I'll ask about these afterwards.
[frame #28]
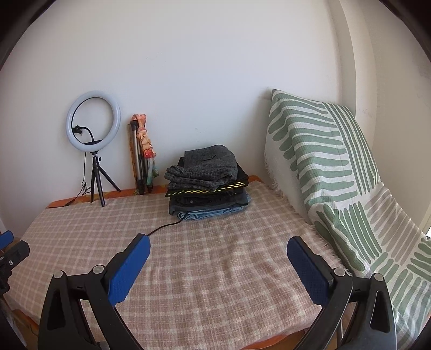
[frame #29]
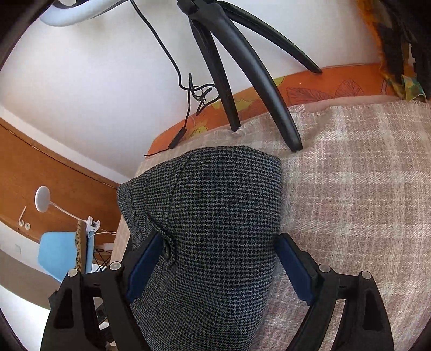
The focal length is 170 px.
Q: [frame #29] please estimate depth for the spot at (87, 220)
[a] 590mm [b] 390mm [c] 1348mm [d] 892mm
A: a
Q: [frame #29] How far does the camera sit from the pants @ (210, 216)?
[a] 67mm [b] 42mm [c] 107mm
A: c
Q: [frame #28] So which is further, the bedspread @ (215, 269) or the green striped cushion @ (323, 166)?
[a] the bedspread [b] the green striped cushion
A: b
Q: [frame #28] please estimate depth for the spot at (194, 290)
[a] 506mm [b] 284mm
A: b
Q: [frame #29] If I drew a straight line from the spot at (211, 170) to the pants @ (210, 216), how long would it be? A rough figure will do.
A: 31mm.
